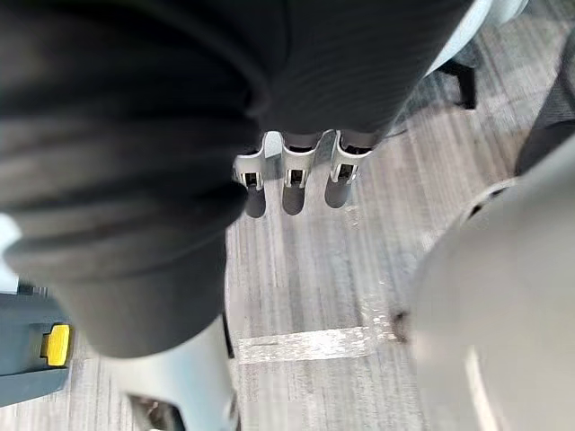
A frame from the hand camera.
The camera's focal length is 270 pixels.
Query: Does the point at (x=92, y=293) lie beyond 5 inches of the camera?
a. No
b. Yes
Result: a
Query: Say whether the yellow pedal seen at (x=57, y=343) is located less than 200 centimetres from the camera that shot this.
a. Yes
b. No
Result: a
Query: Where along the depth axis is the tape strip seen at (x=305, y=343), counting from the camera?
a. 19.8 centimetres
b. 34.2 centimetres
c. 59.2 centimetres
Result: c
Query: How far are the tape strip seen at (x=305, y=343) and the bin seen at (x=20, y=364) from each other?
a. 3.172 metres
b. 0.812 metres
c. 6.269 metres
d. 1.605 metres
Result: b
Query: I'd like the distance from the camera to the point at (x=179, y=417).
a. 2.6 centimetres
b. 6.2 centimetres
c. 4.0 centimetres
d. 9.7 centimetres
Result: b
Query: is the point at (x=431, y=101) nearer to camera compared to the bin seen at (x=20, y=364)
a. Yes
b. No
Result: a
